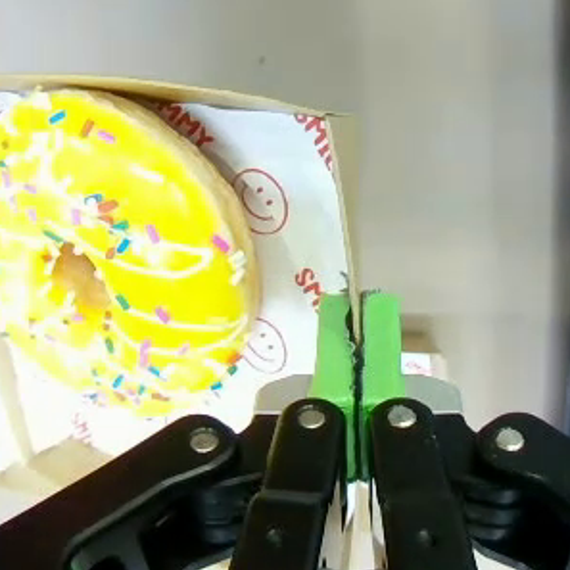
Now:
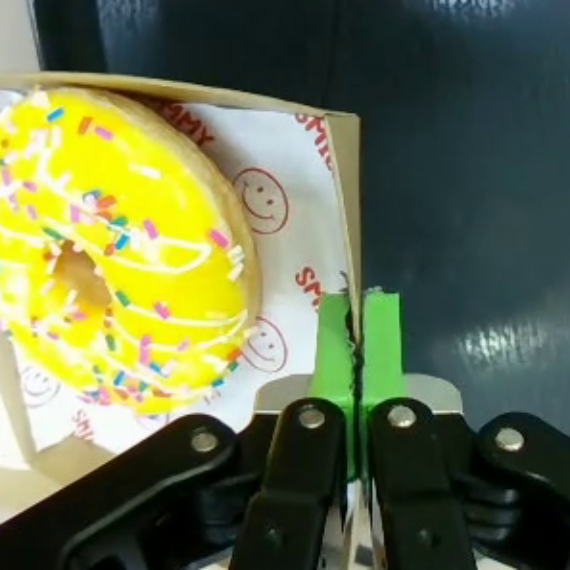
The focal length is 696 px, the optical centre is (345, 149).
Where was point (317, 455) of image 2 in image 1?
on the gripper
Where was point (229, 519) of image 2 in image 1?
on the gripper
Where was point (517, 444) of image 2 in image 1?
on the gripper
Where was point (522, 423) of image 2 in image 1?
on the gripper
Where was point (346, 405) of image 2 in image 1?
on the gripper
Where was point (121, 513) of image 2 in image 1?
on the gripper
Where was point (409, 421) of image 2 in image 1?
on the gripper
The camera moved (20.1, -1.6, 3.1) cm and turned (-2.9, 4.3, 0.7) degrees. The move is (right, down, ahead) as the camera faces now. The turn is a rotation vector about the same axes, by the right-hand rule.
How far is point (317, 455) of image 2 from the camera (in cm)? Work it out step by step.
In image 1: it moves with the camera, so can't triangulate
Estimated depth ≈ 9.3 cm
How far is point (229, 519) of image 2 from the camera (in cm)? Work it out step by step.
In image 1: it moves with the camera, so can't triangulate
Estimated depth ≈ 9.7 cm
